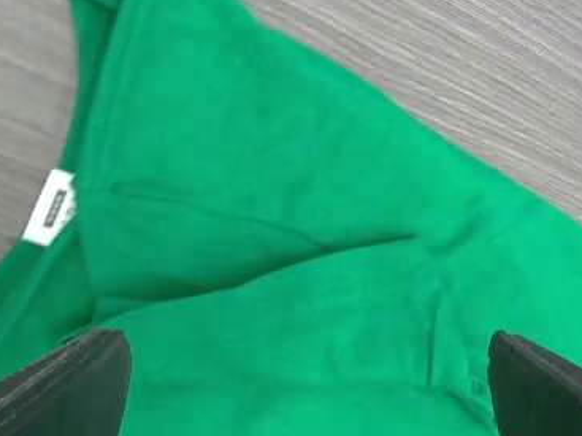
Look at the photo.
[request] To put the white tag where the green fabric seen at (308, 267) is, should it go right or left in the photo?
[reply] right
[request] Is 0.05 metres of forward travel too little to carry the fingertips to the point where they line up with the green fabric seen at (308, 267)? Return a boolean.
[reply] true
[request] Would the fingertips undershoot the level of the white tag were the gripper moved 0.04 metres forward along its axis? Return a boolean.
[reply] true
